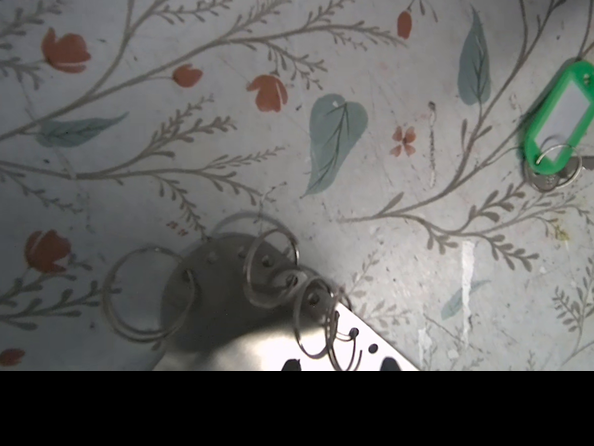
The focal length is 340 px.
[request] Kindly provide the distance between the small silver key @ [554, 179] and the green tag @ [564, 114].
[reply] Approximately 25 mm.
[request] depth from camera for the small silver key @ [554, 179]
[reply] Approximately 124 mm.
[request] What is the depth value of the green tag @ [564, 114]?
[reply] Approximately 123 mm.
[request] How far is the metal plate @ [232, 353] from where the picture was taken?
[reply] Approximately 117 mm.
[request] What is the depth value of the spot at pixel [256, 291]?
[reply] Approximately 115 mm.
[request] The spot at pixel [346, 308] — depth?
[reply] Approximately 120 mm.
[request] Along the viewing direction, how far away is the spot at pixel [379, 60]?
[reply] Approximately 114 mm.
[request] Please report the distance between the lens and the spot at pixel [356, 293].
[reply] Approximately 121 mm.
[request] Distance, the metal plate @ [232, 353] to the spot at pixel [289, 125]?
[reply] Approximately 74 mm.
